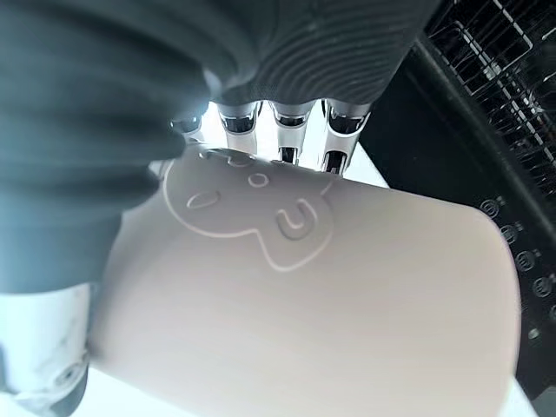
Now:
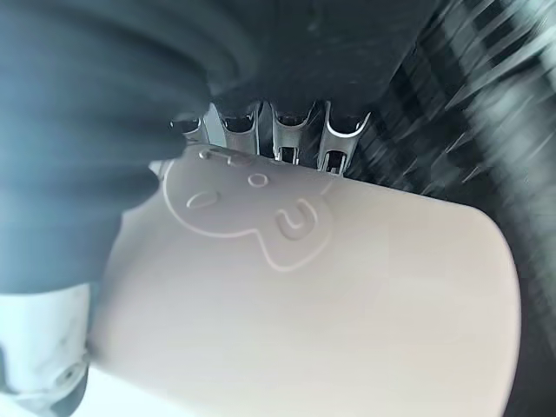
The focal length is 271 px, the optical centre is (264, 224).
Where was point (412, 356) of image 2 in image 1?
out of view
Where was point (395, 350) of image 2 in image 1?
out of view
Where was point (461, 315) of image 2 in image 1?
out of view
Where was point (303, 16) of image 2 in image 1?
on the gripper
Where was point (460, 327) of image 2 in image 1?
out of view
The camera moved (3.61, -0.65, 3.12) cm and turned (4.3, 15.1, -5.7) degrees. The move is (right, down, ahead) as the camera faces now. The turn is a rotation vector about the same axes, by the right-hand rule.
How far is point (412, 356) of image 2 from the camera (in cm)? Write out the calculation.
In image 1: out of view, so can't triangulate
Depth: about 6.3 cm
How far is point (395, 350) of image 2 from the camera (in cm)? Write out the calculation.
In image 1: out of view, so can't triangulate
Depth: about 6.4 cm
